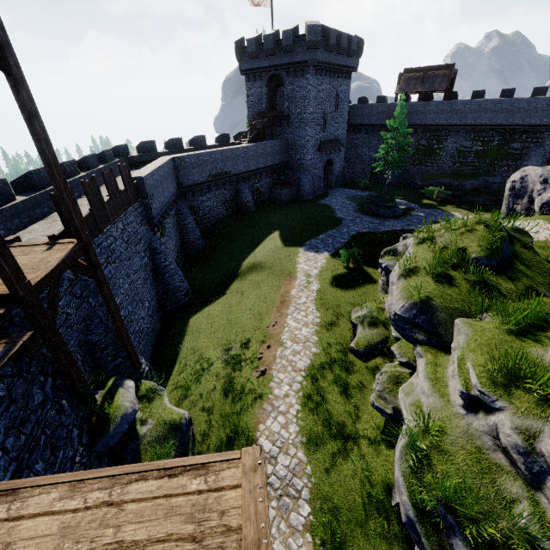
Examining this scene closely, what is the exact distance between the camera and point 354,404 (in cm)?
1021

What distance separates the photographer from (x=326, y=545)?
24.0 feet

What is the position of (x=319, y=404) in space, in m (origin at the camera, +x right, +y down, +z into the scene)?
(1.69, 4.93, 10.48)

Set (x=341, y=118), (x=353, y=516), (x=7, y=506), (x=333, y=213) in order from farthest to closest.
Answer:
(x=341, y=118), (x=333, y=213), (x=353, y=516), (x=7, y=506)

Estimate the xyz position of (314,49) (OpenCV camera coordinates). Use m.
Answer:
(4.06, -22.89, 27.91)

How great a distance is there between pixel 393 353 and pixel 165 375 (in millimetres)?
11090

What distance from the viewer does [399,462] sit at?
611 centimetres

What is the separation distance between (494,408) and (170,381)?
42.1ft

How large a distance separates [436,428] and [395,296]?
15.4 feet

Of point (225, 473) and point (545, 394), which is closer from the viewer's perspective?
point (225, 473)

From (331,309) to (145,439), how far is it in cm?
1031

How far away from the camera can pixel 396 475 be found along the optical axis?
6.16m

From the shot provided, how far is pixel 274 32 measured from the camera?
29.2m

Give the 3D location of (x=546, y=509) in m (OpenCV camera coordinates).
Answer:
(4.55, 3.93, 4.62)

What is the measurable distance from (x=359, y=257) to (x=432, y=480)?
14673 millimetres

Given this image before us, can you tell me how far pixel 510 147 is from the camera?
32.3m

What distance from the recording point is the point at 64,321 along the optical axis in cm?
936

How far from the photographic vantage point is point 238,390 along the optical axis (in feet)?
38.6

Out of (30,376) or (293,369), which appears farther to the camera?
(293,369)

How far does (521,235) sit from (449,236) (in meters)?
2.97

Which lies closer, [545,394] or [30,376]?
[545,394]

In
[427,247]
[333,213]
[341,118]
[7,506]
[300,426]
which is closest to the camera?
[7,506]

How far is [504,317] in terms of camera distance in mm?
7430
